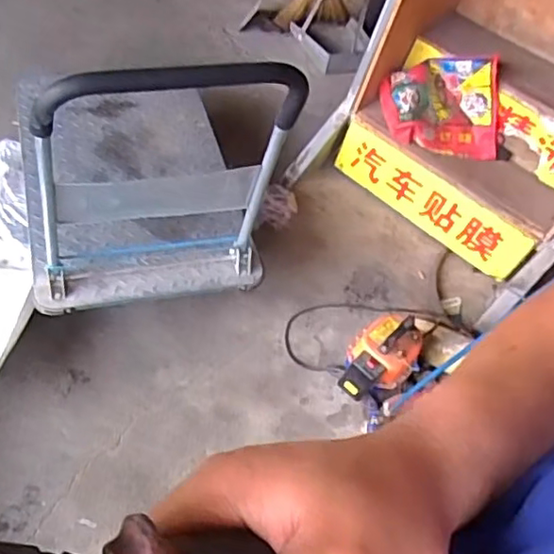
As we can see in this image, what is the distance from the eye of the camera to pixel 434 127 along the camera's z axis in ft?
6.033

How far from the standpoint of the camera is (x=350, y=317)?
65.19 inches

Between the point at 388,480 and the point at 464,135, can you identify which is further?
the point at 464,135

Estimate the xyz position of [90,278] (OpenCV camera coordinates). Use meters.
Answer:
(-0.427, 0.005, 1.353)

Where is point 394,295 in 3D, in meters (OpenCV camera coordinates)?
(0.307, 0.047, 1.738)

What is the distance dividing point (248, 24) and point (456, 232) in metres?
1.212

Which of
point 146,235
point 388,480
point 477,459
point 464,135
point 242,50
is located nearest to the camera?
point 388,480

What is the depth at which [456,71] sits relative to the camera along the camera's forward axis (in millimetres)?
1866

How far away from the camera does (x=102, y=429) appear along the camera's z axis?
4.479 ft

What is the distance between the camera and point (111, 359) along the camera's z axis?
1.427 m

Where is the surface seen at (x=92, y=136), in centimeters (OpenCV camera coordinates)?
(-51.8, -39.7, 165.0)

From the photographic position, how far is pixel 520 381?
0.322 m

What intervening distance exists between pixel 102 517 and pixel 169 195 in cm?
70.0

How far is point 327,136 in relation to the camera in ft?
6.230

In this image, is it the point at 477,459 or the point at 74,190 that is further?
the point at 74,190

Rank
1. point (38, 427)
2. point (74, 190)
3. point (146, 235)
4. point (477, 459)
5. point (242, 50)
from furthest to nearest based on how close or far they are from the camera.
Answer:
1. point (242, 50)
2. point (146, 235)
3. point (38, 427)
4. point (74, 190)
5. point (477, 459)

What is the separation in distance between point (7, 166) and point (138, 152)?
1.348ft

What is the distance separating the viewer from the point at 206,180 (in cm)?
124.1

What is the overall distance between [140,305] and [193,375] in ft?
0.691

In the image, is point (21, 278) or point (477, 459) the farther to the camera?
point (21, 278)

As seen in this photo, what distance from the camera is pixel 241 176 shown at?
4.131 feet

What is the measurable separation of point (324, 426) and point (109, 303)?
58.5 centimetres

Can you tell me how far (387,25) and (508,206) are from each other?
23.72 inches
